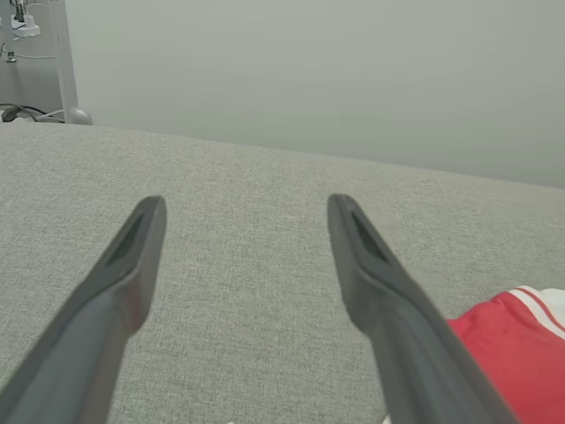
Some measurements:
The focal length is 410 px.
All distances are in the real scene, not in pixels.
From pixel (439, 176) to pixel (138, 98) it is 47.5 cm.
In camera coordinates, pixel (110, 259) has a depth of 8.1 cm.
Relative to the camera, pixel (91, 45) sits at a depth of 59.5 cm.
When pixel (138, 98) and pixel (439, 176) are compared by camera distance, the farther is pixel (138, 98).
The real-world distance between pixel (179, 341) and pixel (91, 45) is approximately 54.9 cm.
The camera depth at pixel (179, 341) is 23.5 cm.
